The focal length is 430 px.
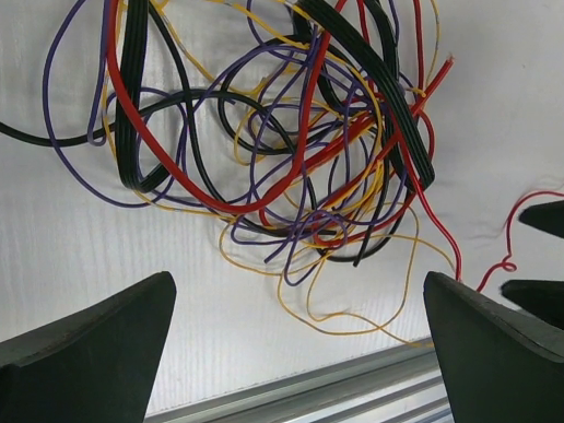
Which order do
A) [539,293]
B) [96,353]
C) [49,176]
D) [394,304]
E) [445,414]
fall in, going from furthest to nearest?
[445,414] → [394,304] → [539,293] → [49,176] → [96,353]

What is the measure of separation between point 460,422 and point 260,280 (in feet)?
0.539

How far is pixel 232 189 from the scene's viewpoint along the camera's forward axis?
234mm

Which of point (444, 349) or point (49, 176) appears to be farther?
point (49, 176)

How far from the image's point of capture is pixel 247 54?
21.3cm

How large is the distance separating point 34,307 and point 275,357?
151 millimetres

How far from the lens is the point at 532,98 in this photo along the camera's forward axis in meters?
0.335

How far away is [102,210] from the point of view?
205 mm

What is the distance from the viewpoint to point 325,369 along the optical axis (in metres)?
0.314

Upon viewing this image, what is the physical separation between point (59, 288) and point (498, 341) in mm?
196

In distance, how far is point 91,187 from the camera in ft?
0.654

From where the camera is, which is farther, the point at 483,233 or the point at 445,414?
the point at 445,414

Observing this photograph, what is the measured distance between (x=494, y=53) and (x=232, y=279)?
24.2cm

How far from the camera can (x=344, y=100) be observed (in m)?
0.241

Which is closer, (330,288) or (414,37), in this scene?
(414,37)

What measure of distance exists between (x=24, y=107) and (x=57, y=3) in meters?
0.044

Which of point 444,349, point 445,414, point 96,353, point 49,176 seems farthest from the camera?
point 445,414

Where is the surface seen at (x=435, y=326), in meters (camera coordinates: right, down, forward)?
(0.049, 0.037, 0.133)

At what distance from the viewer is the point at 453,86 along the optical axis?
290mm

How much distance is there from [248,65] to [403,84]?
0.350 ft

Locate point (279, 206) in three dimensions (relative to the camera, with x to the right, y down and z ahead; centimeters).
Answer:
(-0.3, -0.2, 25.2)

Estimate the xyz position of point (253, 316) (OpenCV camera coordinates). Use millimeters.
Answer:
(-20, 67, 266)

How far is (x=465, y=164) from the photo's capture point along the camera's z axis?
319 mm
